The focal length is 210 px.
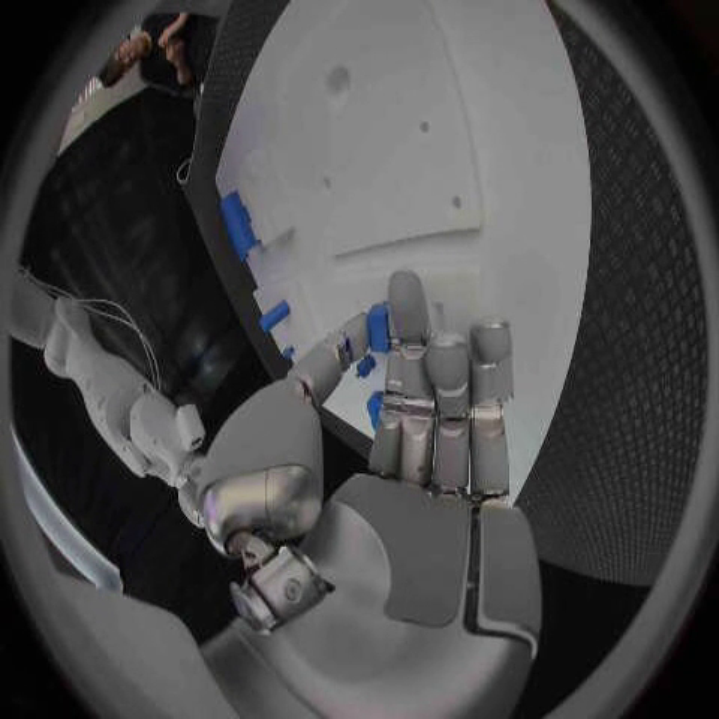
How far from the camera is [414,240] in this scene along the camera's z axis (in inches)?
4.15

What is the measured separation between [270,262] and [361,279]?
0.152 meters

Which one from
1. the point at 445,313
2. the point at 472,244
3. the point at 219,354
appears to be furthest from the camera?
the point at 219,354

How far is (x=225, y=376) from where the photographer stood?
0.693 m

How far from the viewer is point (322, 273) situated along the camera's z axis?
0.567ft

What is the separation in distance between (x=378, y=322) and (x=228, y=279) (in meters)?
0.507

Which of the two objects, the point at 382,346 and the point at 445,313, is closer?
the point at 445,313

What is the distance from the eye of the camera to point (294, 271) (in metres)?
0.202

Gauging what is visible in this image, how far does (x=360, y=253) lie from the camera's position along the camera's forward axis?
0.444 feet

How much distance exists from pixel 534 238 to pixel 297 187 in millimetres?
160

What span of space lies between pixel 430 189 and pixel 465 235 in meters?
0.025

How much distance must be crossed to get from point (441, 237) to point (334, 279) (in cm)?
9.6

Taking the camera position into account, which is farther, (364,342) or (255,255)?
(255,255)

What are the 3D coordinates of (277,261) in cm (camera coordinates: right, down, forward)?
(-9.8, -9.1, 21.5)

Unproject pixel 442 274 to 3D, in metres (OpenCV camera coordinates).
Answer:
(0.042, -0.036, 0.100)

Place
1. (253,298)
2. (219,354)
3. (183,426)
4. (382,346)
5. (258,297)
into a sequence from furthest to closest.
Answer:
(219,354) > (253,298) > (258,297) > (183,426) > (382,346)

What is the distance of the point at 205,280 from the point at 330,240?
601 millimetres

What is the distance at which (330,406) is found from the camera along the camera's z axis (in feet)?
1.176

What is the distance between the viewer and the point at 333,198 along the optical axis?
4.56 inches

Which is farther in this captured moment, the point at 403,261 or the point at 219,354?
the point at 219,354

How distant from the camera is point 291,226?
0.534 ft

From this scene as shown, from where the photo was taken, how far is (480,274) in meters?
0.089

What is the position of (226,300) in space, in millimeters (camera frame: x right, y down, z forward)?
(-442, -154, 572)
